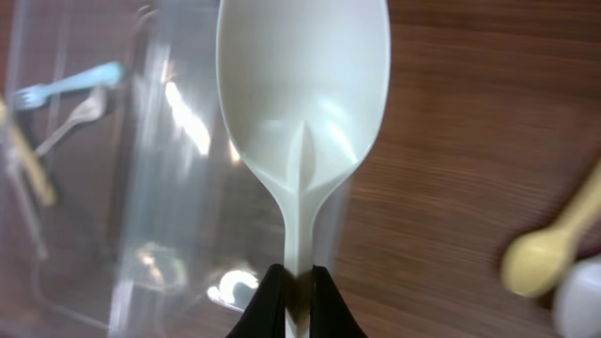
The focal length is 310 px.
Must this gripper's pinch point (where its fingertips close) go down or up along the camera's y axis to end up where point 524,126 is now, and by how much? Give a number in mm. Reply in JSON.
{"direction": "up", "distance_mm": 67}

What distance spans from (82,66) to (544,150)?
1.482 feet

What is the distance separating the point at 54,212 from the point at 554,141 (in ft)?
1.626

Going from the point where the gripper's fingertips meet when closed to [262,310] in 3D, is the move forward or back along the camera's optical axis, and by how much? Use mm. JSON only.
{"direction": "back", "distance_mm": 30}

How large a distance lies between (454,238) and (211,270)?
22.3 centimetres

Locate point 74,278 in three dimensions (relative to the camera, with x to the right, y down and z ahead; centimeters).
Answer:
(-25.3, 12.5, 34.2)

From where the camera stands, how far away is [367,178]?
26.3 cm

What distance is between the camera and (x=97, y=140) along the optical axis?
0.332 m

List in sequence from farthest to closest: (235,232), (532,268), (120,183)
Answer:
(120,183)
(235,232)
(532,268)

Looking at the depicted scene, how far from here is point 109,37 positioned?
326mm

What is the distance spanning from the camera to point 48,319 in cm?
35.2

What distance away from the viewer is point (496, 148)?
23.9 cm

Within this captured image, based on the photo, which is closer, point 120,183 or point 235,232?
point 235,232

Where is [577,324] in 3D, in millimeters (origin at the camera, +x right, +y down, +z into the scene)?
(201, 112, 217)

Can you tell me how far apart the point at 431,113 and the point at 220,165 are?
0.196 metres

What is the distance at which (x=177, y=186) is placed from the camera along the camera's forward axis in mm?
308

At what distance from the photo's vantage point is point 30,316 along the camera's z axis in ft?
1.176

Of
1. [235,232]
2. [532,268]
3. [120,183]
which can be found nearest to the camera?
[532,268]

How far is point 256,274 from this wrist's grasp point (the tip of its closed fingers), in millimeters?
208

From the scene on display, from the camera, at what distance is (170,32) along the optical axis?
1.007 feet

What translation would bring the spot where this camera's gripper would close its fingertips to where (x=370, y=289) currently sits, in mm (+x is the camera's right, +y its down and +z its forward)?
(63, 71, 169)

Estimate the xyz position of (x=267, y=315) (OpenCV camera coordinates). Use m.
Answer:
(-0.006, 0.031, 0.063)

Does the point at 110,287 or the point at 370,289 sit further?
the point at 110,287

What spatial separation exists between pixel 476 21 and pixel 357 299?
0.251 metres

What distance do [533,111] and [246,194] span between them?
0.247m

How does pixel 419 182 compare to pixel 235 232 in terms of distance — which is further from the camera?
pixel 235 232

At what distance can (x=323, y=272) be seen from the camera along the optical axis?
85mm
